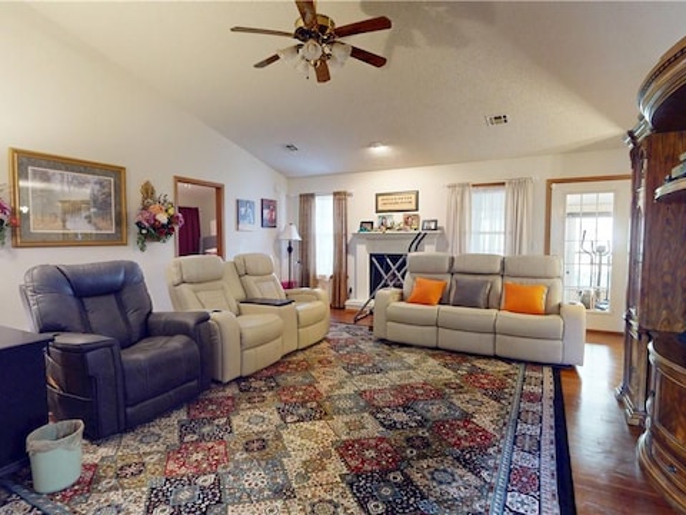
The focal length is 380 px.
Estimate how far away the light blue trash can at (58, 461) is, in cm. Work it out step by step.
Edges: (54, 421), (54, 492)
Real span ≈ 33.2 cm
Span in pixels = 492 - 421 = 71 px
Distance = focal length · real span / span in pixels = 380 · 33.2 / 71 = 177.7 cm
